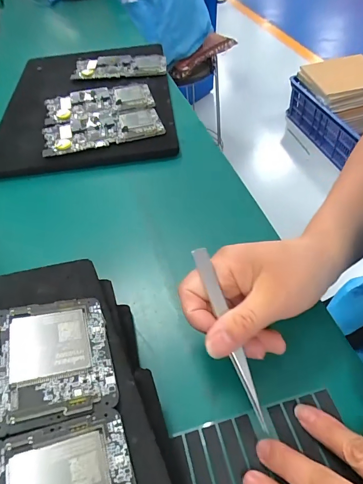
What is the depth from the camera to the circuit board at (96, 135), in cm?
45.4
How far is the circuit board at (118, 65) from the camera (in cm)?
56.7
